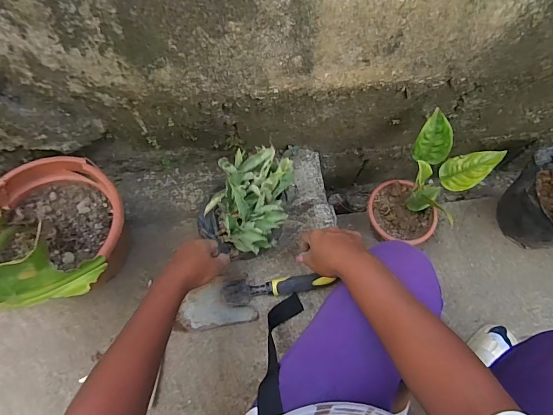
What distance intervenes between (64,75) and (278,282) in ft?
1.35

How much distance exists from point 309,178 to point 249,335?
12.37 inches

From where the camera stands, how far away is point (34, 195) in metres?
0.58

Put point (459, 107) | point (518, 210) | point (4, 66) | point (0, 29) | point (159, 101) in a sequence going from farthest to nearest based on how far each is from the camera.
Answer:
point (518, 210) > point (459, 107) > point (159, 101) > point (4, 66) > point (0, 29)

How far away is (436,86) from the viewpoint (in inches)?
22.37

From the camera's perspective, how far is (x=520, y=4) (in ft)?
1.42

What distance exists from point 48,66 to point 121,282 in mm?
335

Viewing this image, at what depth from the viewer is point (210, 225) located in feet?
1.92

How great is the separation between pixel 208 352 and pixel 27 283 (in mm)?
320

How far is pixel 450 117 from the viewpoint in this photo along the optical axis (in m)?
0.67

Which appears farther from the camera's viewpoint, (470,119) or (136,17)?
(470,119)

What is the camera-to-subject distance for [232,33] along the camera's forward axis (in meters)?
0.45

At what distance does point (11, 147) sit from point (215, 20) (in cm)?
41.3

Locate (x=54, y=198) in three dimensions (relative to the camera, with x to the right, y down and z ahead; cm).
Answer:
(-33.6, -1.4, 57.6)

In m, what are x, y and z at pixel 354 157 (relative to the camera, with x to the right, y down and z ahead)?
(0.174, -0.111, 0.786)

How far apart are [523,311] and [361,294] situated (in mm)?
598

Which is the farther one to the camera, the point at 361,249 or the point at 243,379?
the point at 243,379

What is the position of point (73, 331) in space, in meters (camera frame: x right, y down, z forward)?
(-0.313, 0.193, 0.586)

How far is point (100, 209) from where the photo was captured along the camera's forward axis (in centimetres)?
56.7

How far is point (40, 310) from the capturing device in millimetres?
598

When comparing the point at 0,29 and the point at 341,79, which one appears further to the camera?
the point at 341,79

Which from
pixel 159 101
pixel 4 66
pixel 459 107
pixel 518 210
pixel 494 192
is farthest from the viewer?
pixel 494 192

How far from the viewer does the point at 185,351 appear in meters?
0.57
